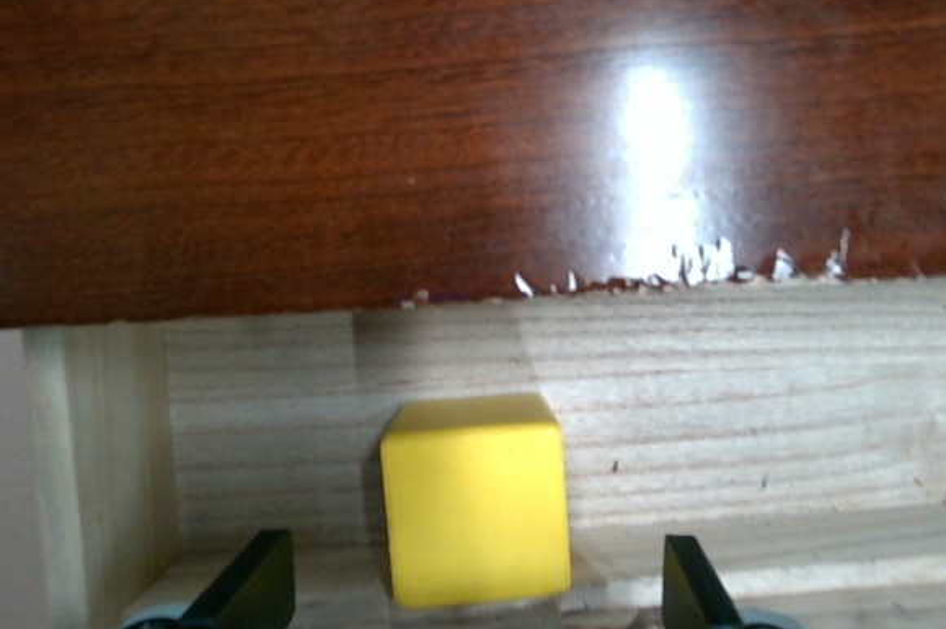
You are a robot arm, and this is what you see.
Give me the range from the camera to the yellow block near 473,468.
17.2 centimeters.
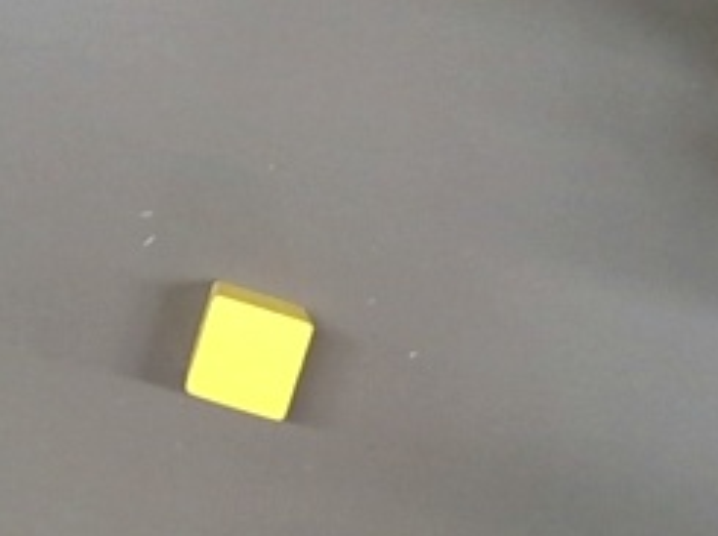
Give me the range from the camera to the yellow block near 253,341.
53.3 centimeters.
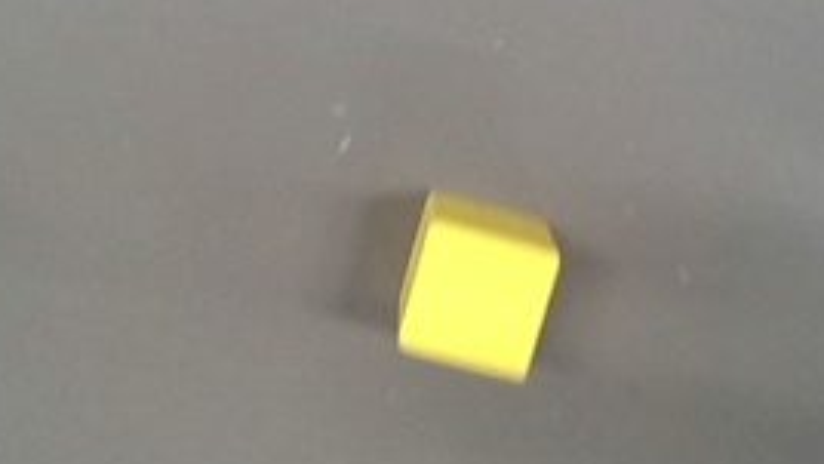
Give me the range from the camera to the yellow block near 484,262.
43.1 centimeters.
